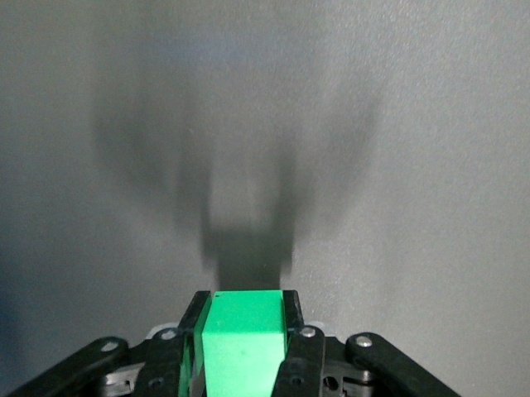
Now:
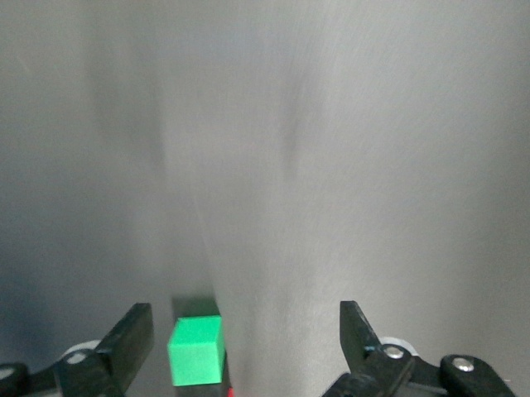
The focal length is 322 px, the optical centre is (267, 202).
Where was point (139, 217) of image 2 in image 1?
[160, 169]
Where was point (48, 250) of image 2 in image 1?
[26, 202]
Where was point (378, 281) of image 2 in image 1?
[502, 309]
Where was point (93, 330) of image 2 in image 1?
[81, 320]
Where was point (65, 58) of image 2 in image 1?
out of view
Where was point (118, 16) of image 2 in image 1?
out of view
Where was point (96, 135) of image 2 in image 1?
[108, 33]
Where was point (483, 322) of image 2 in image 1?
out of view
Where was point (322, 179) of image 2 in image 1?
[450, 144]
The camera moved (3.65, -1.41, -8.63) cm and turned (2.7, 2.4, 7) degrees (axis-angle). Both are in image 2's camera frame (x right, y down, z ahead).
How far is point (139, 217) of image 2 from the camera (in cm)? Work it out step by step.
Match in image 1: (160, 169)
Lens distortion: small
Without the rotation = (160, 169) rotated by (-2.7, -2.4, -7) degrees = (143, 198)
Parallax in y = 198 - 217 = -19 px
Pixels from centre = 198 - 202 = -4 px
Depth = (focal length * move down - pixels from centre * move ahead) / parallax = (322 * (-1.41) - (-4) * (-8.63)) / (-19) = (-454.02 - 34.52) / (-19) = -488.54 / (-19) = 25.7 cm
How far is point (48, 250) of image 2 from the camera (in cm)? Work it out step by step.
Match in image 1: (26, 202)
Lens distortion: small
Without the rotation = (26, 202) rotated by (-2.7, -2.4, -7) degrees = (6, 249)
Parallax in x = 6 - 48 = -42 px
Pixels from centre = 6 - 267 = -261 px
Depth = (focal length * move right - pixels from centre * move ahead) / parallax = (322 * 3.65 - (-261) * (-8.63)) / (-42) = (1175.3 - 2252.43) / (-42) = -1077.13 / (-42) = 25.6 cm
